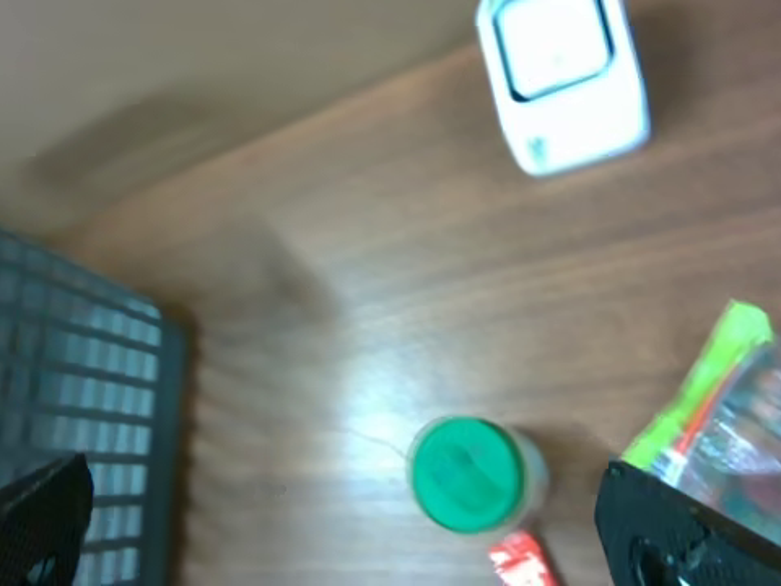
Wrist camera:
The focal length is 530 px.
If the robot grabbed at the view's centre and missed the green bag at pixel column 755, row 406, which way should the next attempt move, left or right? right
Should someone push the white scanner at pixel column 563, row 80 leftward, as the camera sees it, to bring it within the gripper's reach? yes
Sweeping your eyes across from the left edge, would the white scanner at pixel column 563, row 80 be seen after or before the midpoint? after
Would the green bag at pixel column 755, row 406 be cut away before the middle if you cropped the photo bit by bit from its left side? no
